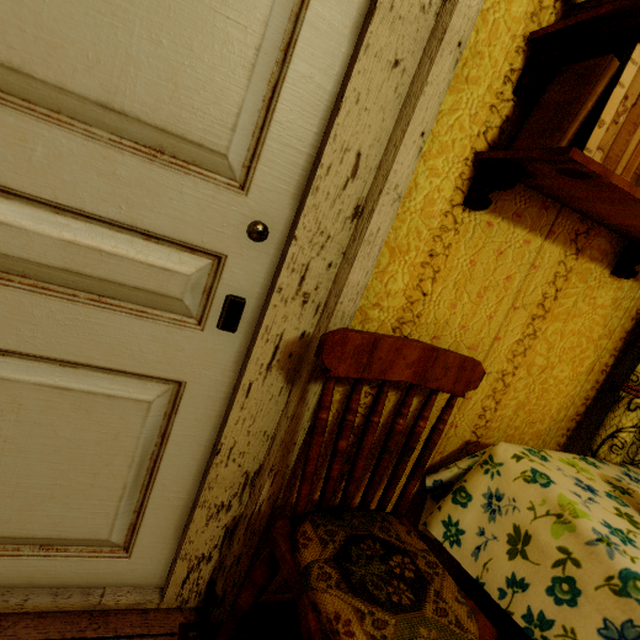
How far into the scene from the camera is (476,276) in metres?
1.23

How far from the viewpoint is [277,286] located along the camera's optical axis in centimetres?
102

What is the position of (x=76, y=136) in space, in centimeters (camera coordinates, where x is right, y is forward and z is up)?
(-52, 80, 39)

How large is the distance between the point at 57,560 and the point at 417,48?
1.70 meters

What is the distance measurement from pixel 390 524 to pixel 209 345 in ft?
2.34

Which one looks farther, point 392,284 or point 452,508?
point 452,508

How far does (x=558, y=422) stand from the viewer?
1.62m

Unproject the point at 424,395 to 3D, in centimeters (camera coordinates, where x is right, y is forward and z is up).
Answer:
(34, 133, -25)

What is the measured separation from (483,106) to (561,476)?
1071 mm

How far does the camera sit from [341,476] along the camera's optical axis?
4.37 feet

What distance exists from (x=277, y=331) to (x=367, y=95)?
0.62 m

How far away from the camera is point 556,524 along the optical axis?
41.8 inches

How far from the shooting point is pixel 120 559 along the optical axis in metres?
1.21

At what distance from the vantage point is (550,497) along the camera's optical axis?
3.68 ft

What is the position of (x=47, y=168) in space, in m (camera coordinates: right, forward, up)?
(-0.59, 0.80, 0.33)

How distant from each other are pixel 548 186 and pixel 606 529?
875 millimetres

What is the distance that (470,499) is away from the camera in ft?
4.13

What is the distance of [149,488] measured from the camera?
117cm

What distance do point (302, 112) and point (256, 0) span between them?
239 mm

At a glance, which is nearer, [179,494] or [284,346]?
[284,346]

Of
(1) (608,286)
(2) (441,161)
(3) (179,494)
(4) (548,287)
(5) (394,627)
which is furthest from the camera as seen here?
(1) (608,286)

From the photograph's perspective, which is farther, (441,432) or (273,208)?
(441,432)

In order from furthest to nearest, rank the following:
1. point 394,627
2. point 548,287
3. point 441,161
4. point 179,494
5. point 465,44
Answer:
point 548,287 > point 179,494 > point 441,161 > point 465,44 > point 394,627
